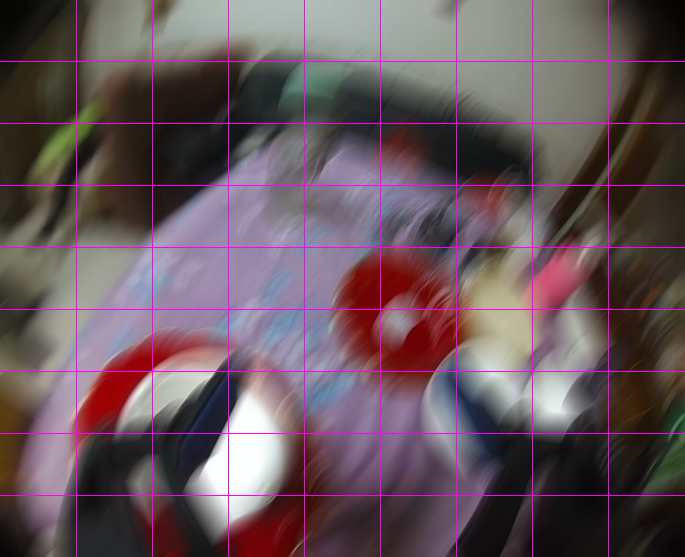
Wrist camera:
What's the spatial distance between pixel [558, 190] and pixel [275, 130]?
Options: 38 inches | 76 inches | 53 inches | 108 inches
76 inches
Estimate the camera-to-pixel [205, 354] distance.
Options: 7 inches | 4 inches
7 inches
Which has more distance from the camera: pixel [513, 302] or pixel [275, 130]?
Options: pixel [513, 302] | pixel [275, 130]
pixel [275, 130]
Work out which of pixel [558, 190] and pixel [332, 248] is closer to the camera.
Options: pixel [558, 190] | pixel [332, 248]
pixel [332, 248]
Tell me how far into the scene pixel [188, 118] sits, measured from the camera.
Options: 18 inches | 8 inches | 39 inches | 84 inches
39 inches
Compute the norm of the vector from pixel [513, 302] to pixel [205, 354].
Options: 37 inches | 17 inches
17 inches
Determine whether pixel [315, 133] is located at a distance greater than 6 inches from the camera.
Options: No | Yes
Yes
